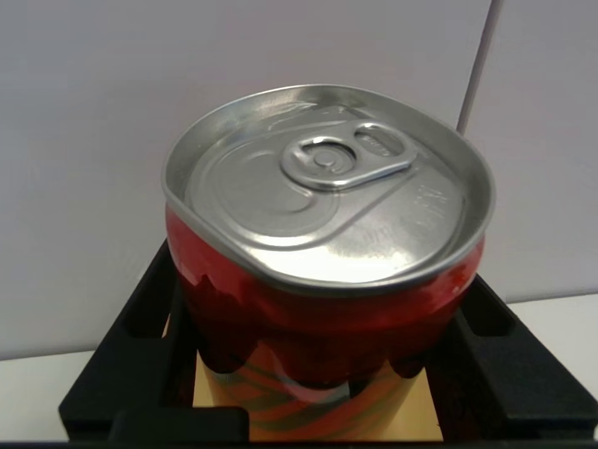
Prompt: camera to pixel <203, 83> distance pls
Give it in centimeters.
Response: Looks like 16.1 centimeters.

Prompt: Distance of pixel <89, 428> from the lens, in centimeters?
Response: 6.5 centimeters or so.

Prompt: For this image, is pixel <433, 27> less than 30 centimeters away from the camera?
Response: Yep.

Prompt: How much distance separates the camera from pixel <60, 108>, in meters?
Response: 0.158 meters, roughly.

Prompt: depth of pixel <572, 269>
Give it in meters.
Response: Close to 0.285 meters.

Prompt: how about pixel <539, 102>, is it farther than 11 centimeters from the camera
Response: Yep.

